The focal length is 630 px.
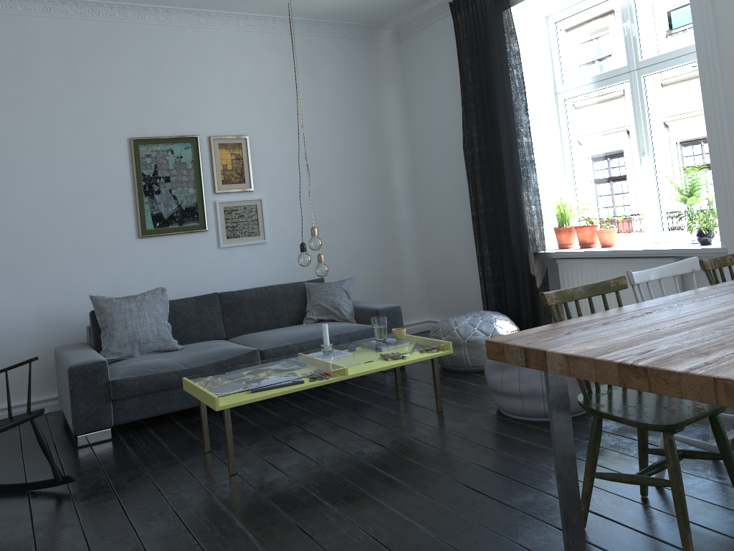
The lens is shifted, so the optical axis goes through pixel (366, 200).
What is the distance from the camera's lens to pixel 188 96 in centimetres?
538

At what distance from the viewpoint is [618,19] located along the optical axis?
485cm

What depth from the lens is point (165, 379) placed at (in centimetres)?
394

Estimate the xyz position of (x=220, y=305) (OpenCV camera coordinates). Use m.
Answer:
(-1.16, 0.83, 4.99)

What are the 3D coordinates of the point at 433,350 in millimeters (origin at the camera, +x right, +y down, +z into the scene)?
(381, 863, 3629)

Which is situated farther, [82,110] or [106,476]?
[82,110]

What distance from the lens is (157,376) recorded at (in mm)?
3931

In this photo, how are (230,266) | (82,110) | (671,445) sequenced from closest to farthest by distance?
(671,445) → (82,110) → (230,266)

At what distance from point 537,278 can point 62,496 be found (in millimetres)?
3429

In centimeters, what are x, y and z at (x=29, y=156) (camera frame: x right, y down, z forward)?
(-253, -33, 473)

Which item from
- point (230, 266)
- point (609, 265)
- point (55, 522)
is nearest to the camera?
point (55, 522)

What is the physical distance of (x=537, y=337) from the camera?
6.48 feet

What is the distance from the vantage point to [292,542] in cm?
230

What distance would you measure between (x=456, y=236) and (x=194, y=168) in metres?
2.46

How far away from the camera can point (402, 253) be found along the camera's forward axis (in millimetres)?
6338

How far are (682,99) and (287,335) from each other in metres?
3.27

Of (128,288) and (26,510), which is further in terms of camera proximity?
(128,288)

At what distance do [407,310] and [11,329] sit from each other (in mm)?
3456

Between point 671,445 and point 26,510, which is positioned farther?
point 26,510

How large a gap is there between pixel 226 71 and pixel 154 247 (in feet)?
5.44

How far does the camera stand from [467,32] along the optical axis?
539 cm

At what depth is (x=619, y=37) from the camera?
4854 millimetres

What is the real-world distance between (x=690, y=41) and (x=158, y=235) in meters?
4.24
